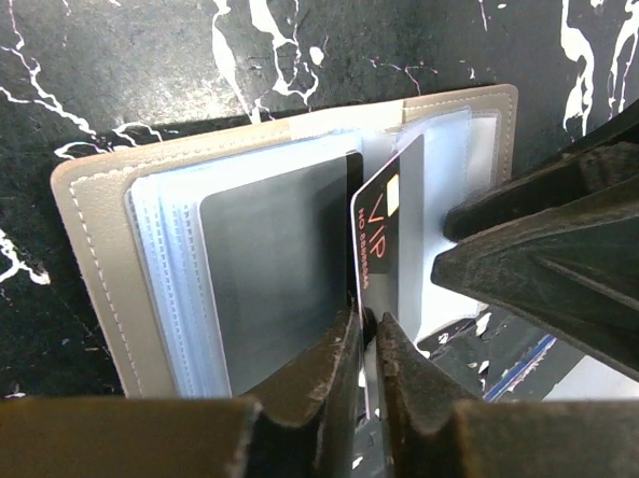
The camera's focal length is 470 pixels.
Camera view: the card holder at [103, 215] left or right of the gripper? left
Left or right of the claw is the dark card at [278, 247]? left
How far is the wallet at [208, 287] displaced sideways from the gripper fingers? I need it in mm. left 44
